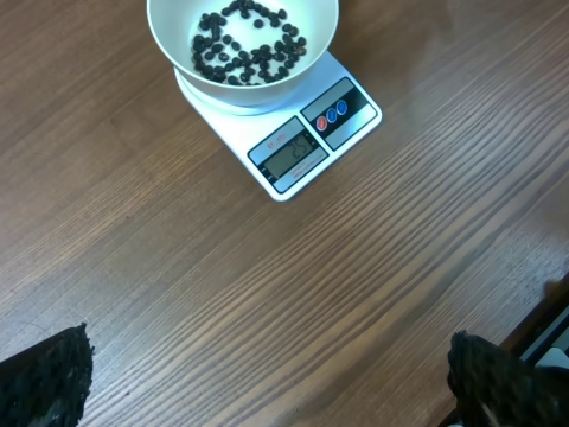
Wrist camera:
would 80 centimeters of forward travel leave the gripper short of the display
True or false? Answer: false
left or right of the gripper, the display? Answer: right
